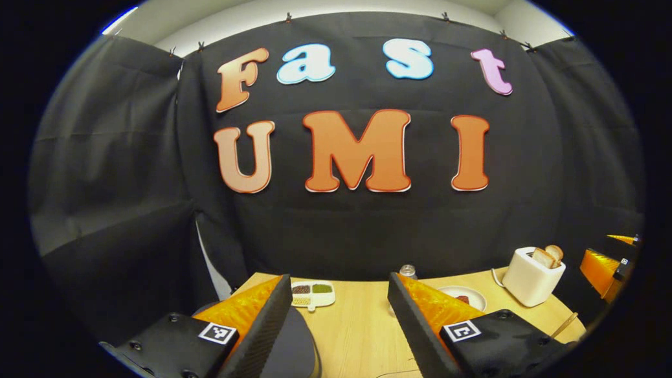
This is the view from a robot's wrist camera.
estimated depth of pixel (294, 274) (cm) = 85
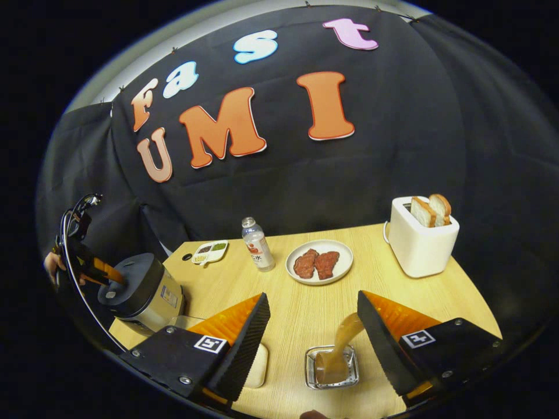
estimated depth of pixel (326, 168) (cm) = 65
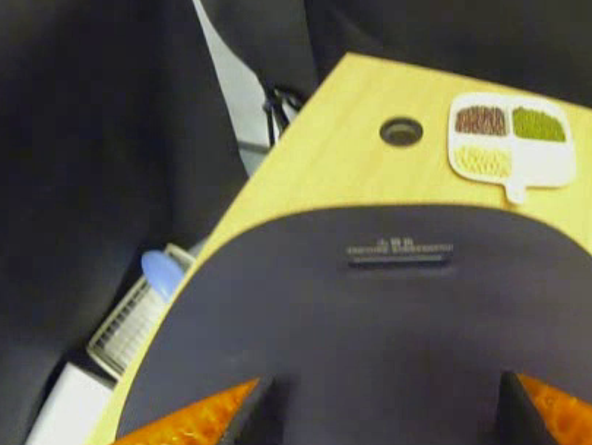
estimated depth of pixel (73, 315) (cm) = 94
